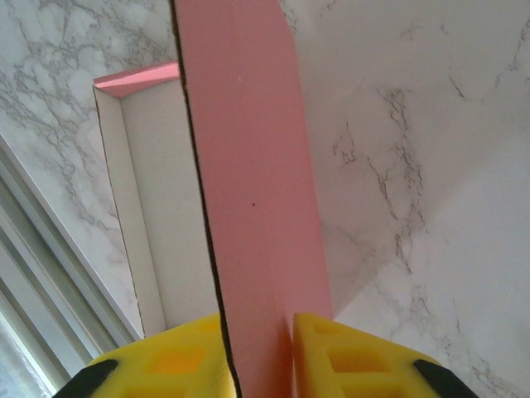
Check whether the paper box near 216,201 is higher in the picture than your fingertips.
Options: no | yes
yes
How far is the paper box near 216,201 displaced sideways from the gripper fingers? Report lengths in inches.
Left by 0.4 inches
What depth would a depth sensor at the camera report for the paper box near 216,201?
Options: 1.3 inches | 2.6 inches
2.6 inches
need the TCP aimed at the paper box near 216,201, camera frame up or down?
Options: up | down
up
